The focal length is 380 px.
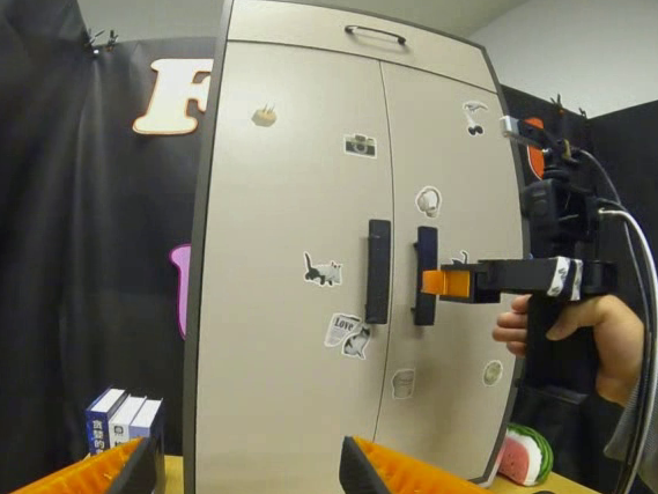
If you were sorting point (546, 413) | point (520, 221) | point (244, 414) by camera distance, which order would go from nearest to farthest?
point (244, 414)
point (520, 221)
point (546, 413)

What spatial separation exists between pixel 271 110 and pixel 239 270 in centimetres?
25.0

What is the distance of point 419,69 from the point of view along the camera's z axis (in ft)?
1.864

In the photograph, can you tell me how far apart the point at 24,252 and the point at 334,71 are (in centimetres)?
71.4

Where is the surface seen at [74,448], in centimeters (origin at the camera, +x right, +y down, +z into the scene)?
(-62.7, 58.7, 64.5)

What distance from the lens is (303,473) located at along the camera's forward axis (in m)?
0.418

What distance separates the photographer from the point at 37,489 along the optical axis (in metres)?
0.062

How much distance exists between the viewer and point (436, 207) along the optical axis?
0.521 m

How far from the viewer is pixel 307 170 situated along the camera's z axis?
470mm

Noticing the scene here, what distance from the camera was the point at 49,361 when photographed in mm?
624

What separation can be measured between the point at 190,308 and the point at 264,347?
0.104 metres

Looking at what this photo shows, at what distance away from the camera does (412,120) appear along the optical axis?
0.536m

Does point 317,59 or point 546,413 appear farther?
point 546,413

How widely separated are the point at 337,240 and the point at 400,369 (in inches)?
8.47

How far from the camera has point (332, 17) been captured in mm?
543

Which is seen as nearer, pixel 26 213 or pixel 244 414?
pixel 244 414

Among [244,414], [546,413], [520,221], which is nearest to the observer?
[244,414]

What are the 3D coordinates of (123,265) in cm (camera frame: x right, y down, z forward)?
(-48.2, 4.3, 77.4)

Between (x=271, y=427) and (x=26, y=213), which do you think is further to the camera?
(x=26, y=213)

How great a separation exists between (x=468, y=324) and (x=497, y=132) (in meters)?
0.379

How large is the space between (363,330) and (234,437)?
0.229 metres

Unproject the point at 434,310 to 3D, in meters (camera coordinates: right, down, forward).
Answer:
(0.139, 0.089, 0.461)

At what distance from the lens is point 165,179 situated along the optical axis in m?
0.838
